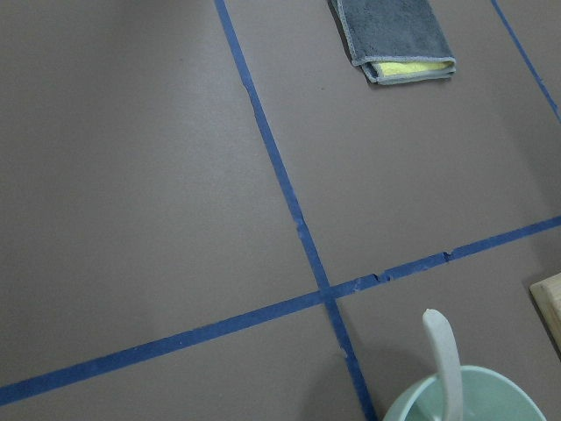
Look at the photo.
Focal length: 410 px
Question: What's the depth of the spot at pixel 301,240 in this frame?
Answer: 32 cm.

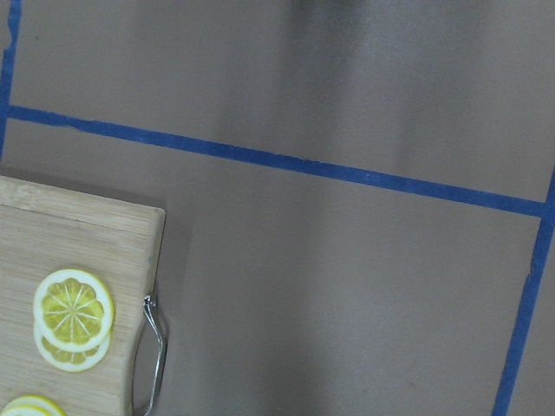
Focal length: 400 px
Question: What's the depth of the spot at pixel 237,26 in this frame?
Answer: 28 cm.

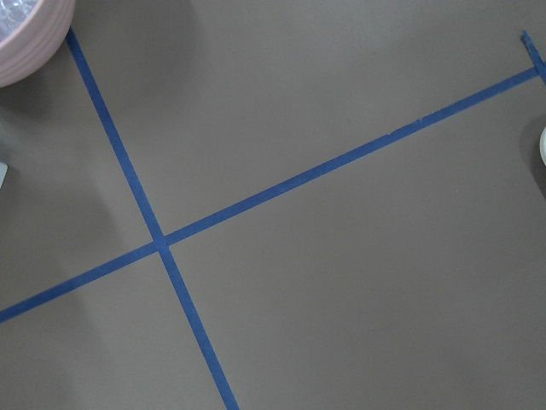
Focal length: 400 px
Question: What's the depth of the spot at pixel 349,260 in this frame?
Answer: 36 cm.

